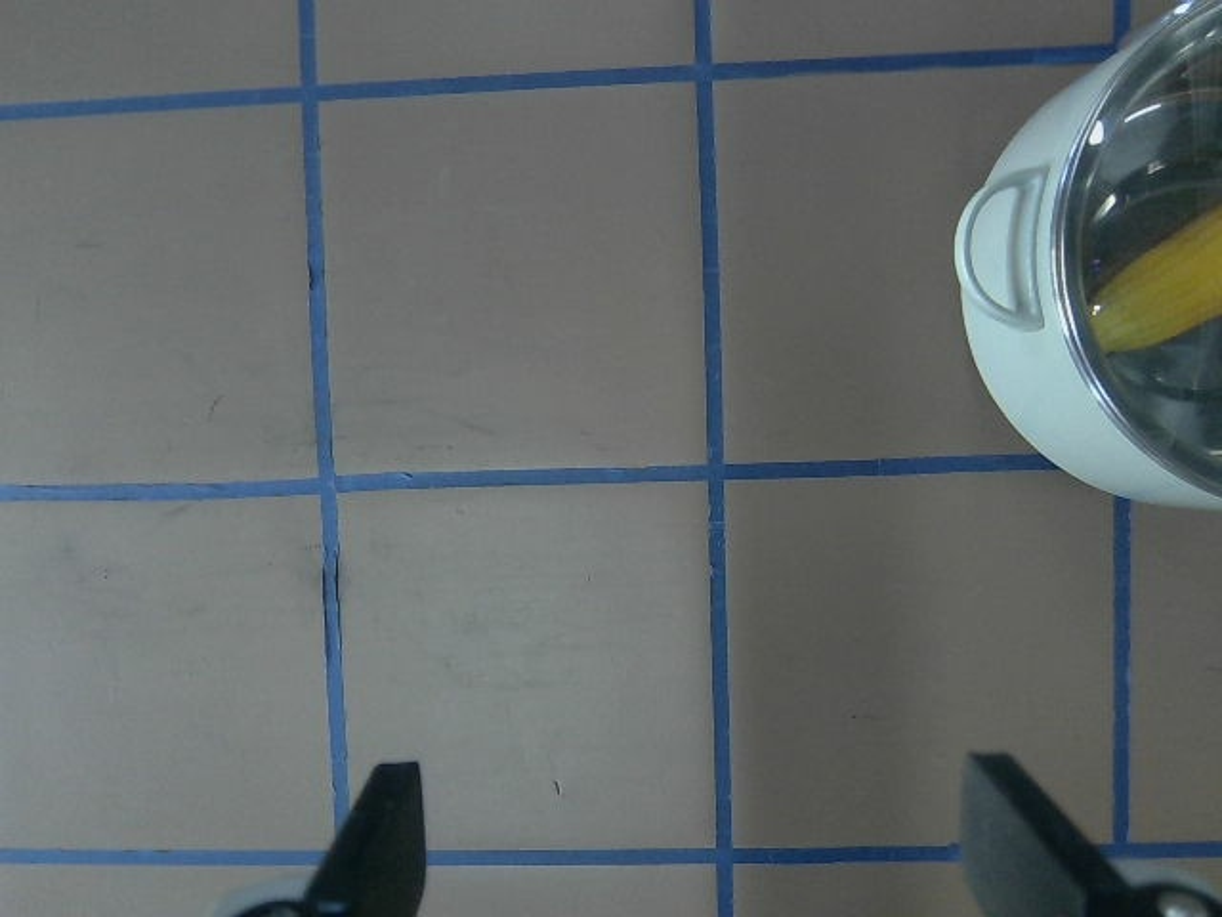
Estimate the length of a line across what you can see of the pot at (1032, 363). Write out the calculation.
True size ≈ 20.4 cm
Edge pixels: (1088, 73), (1088, 484)
Size in pixels = 484 - 73 = 411 px
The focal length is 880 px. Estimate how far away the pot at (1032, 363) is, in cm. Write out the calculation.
Distance from the camera = focal length * true size / size in pixels = 880 * 20.4 / 411 = 43.7 cm
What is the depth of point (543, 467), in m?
0.54
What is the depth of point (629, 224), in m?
0.53
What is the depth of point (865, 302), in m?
0.52
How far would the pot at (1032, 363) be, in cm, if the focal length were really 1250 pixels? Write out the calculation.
Distance from the camera = focal length * true size / size in pixels = 1250 * 20.4 / 411 = 62.0 cm
